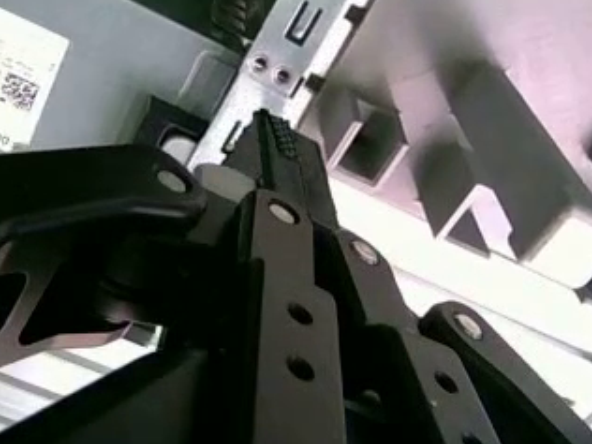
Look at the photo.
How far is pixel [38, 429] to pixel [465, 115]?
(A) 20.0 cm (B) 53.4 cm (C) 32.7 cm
(C)
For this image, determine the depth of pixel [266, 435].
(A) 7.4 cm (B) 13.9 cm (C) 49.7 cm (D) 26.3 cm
(A)
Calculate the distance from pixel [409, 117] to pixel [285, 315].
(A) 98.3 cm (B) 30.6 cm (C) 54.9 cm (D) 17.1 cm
(B)
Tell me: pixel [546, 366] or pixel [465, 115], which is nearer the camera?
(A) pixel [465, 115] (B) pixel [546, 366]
(A)
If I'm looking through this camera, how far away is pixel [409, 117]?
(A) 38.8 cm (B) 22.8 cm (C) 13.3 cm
(A)
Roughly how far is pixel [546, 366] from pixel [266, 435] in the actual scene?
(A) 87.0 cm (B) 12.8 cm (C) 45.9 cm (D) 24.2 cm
(C)
